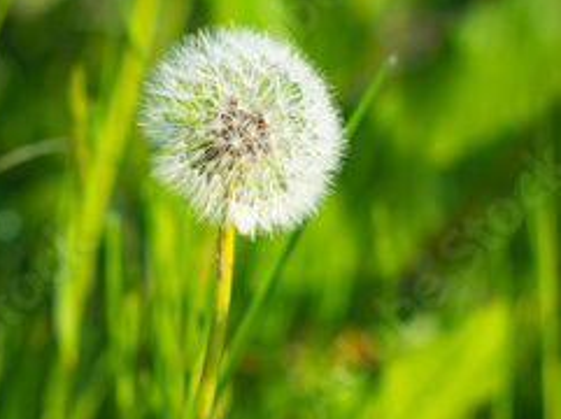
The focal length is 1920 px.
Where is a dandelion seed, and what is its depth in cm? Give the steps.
Location: (243, 129)
Endpoints: (175, 45), (308, 215)
Apparent span = √((308 − 175)² + (215 − 45)²) = 216 px
Physical span ≈ 4.6 cm
Depth = focal length × physical span / apparent span = 1920 × 4.6 / 216 = 40.9 cm
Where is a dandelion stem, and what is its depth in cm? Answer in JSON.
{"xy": [112, 143], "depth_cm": 56.7}
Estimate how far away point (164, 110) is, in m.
0.419
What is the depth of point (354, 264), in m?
0.645
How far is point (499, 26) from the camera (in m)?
0.680
